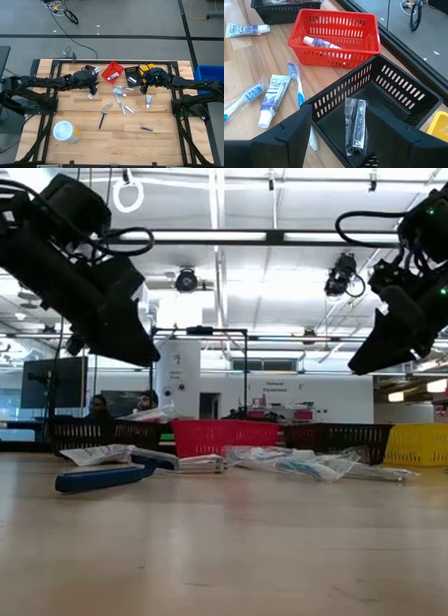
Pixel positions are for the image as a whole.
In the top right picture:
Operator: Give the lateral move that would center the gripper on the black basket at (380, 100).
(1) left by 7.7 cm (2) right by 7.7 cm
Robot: 2
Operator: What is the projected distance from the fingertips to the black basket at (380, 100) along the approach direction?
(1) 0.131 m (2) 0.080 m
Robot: 1
